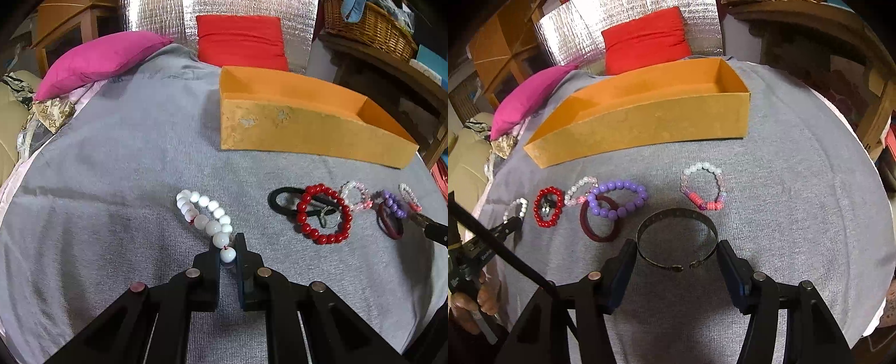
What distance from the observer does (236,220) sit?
0.487 feet

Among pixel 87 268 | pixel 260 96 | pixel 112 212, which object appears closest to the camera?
pixel 87 268

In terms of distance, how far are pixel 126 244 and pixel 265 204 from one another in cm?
12.9

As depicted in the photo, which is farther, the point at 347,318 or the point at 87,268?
the point at 87,268

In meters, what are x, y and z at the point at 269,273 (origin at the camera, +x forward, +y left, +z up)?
(0.072, -0.021, -0.041)

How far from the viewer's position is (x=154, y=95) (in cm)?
34.3

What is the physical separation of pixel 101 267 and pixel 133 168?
117 millimetres

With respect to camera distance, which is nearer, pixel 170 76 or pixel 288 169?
pixel 288 169

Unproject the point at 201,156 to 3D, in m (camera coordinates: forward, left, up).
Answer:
(0.201, 0.026, 0.029)

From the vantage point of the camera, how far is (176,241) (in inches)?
5.24

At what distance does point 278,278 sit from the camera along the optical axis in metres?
0.066

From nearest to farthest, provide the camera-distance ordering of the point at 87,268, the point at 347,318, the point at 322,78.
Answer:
the point at 347,318, the point at 87,268, the point at 322,78

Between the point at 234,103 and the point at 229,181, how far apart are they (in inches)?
3.10

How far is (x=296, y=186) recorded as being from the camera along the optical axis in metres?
0.172

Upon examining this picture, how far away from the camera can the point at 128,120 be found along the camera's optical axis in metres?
0.266

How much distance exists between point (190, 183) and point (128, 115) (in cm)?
21.7

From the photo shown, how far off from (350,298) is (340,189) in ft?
0.392

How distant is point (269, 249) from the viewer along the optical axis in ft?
0.426

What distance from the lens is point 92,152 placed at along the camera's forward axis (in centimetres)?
21.0

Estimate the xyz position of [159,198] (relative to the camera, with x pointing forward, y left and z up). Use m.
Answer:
(0.162, 0.061, -0.015)

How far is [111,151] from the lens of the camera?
21.1 centimetres

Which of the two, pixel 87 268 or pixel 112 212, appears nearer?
pixel 87 268

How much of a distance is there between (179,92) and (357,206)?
38.3 centimetres
